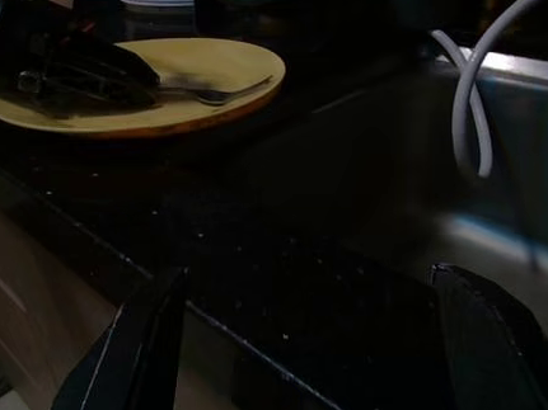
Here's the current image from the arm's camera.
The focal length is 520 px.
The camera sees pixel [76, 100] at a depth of 34.6 cm.
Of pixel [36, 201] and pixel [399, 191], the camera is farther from pixel [399, 191].
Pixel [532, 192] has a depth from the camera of 49.5 cm.
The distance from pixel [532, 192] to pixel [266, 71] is 28.9 cm.
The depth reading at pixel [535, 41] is 50.2 cm.
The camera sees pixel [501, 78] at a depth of 47.4 cm.
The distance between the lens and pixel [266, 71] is 38.9 cm.
